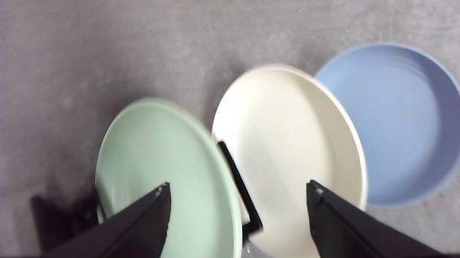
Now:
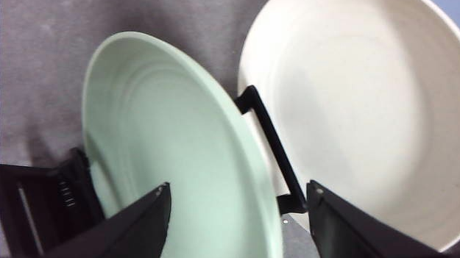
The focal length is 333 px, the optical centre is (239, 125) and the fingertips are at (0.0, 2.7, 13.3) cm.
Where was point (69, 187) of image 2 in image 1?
[80, 221]
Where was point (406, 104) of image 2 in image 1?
[321, 153]
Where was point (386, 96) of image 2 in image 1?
[310, 148]
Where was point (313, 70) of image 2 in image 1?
[263, 131]
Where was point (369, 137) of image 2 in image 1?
[302, 174]
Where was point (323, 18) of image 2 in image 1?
[267, 97]
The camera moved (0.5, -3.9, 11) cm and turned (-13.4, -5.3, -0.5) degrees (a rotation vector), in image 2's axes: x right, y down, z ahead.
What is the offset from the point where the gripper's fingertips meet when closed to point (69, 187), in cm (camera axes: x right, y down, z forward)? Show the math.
In image 1: (80, 221)
Lens distortion: small
Corrected for the turn = (80, 221) rotated by (13.4, 5.3, 0.5) degrees = (121, 137)
Shift in x = 121 - 69 = 52 px
Pixels from centre = 121 - 239 = -118 px
Depth = (focal length * move right - pixels from centre * move ahead) / shift = (333 * 0.5 - (-118) * 11) / 52 = (166.5 - (-1298)) / 52 = 1464.5 / 52 = 28.2 cm
Right of the camera: about -14.2 cm
Down from the camera: about 5.3 cm
Offset = (right, down, depth) - fingertips = (-14.2, 5.3, 28.2) - (0.0, 2.7, 13.3) = (-14.2, 2.6, 14.9) cm
Would closing now pinch that exact spot? no
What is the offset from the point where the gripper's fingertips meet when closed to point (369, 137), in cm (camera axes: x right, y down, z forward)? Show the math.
In image 1: (302, 174)
Lens distortion: small
Corrected for the turn = (302, 174) rotated by (13.4, 5.3, 0.5) degrees = (334, 97)
Shift in y = 97 - 137 = -40 px
Pixels from centre = 97 - 125 = -28 px
Depth = (focal length * move down - pixels from centre * move ahead) / shift = (333 * (-3.9) - (-28) * 11) / (-40) = (-1298.7 - (-308)) / (-40) = -990.7 / (-40) = 24.8 cm
Right of the camera = (x - centre x) * depth / focal length = (369 - 239) * 24.8 / 333 = 9.7 cm
Down from the camera = (y - centre y) * depth / focal length = (137 - 125) * 24.8 / 333 = 0.9 cm
Offset = (right, down, depth) - fingertips = (9.7, 0.9, 24.8) - (0.0, 2.7, 13.3) = (9.7, -1.8, 11.5) cm
Would closing now pinch that exact spot? no
